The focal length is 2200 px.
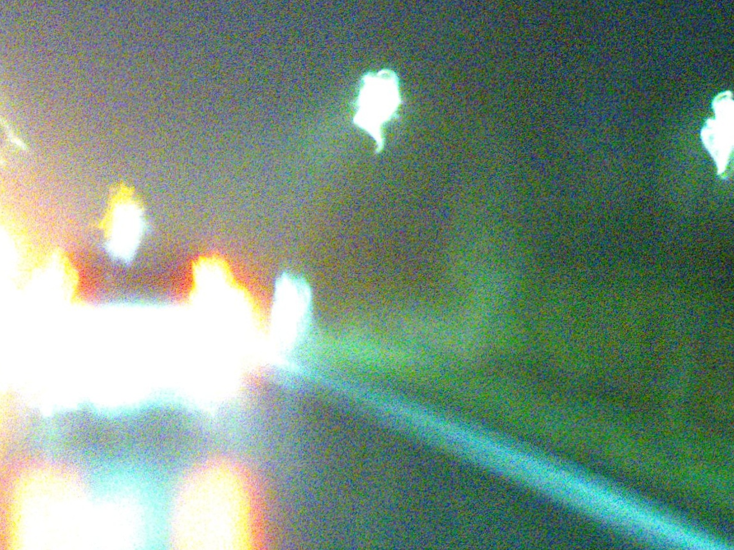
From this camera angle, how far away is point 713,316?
2421cm

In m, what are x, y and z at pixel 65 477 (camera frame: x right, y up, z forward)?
(-2.14, -1.43, 15.59)

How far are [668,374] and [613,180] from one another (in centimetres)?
592

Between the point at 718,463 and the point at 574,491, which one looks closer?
the point at 574,491

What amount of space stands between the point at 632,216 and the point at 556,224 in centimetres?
273

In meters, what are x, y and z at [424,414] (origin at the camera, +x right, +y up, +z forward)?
(0.50, -1.20, 19.10)

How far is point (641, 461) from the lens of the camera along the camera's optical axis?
51.0 ft

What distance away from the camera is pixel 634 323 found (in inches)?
1012

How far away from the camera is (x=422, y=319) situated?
3580cm

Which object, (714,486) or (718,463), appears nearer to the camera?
(714,486)

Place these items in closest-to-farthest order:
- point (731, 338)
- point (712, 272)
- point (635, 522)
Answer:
point (635, 522) → point (731, 338) → point (712, 272)

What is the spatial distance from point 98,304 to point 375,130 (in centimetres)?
2812

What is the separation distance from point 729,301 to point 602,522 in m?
10.7

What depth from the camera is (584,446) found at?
55.8 feet

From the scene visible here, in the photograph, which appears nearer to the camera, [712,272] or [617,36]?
[712,272]

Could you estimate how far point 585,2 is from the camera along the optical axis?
1244 inches

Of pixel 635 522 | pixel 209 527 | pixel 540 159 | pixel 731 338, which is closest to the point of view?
pixel 635 522

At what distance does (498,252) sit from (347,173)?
1540 cm

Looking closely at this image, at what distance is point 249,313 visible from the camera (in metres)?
15.8

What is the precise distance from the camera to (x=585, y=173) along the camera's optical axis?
3023 centimetres

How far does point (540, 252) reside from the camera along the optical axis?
100 feet

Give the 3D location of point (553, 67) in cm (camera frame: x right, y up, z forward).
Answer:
(266, 295, 3163)

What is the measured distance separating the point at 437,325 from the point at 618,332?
825cm
